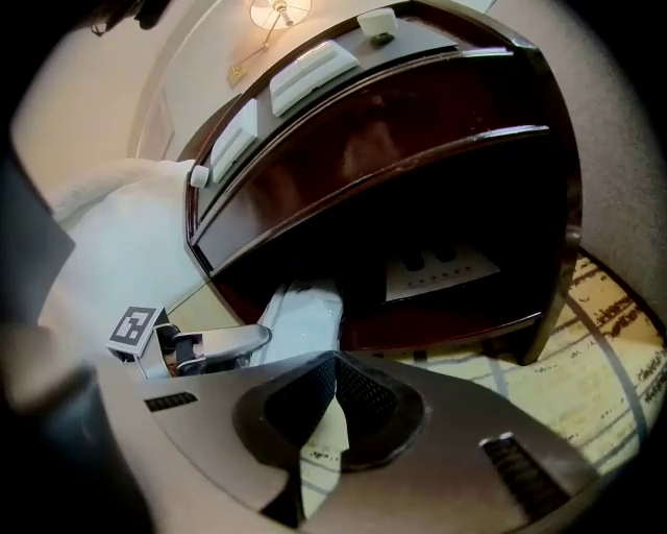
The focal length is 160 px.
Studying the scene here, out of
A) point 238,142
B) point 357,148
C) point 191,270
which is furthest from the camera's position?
point 191,270

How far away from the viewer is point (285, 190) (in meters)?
0.13

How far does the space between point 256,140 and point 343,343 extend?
10.78 inches

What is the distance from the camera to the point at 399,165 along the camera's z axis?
0.09 meters

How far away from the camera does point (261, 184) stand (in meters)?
0.13

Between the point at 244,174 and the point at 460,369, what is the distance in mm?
391

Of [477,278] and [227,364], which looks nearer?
[227,364]

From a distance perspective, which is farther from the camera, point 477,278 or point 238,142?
point 477,278

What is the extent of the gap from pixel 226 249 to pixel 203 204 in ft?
0.27

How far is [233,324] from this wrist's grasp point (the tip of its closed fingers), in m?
0.28

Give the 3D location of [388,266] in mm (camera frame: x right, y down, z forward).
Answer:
(127, -9, 347)

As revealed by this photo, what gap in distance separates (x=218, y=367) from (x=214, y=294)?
0.18 m

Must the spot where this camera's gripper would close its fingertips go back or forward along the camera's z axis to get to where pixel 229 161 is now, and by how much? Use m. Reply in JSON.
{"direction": "forward", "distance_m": 0.031}

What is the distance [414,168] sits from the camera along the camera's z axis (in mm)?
87

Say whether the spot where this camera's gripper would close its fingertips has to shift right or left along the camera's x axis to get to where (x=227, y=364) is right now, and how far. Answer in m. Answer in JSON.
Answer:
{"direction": "left", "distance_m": 0.109}

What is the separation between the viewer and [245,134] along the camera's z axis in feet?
0.39

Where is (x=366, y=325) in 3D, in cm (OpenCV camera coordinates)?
(5.3, 8.6, 23.4)

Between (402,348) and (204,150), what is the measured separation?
426 mm

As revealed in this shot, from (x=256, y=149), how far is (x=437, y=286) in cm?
29.8

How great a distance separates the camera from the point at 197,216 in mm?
201

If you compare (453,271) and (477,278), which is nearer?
(477,278)

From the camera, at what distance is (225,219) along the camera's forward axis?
164 millimetres

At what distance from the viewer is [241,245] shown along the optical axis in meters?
0.17

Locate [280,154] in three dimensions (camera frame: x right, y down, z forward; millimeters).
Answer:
(-43, -96, 110)

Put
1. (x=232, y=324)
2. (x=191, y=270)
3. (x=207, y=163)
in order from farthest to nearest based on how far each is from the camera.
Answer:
(x=232, y=324)
(x=191, y=270)
(x=207, y=163)

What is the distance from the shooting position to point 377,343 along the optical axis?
0.646ft

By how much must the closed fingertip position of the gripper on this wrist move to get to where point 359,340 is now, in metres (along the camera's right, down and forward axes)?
(0.046, 0.049, 0.109)
